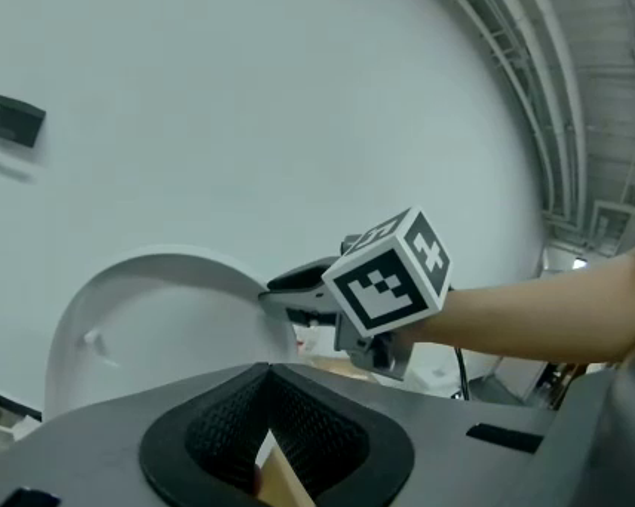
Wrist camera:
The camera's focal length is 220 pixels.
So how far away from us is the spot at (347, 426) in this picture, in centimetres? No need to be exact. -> Approx. 7 cm
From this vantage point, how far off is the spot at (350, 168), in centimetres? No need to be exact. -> Approx. 71 cm
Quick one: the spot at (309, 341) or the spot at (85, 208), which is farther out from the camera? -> The spot at (309, 341)
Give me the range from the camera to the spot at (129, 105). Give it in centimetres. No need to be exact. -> Approx. 36 cm
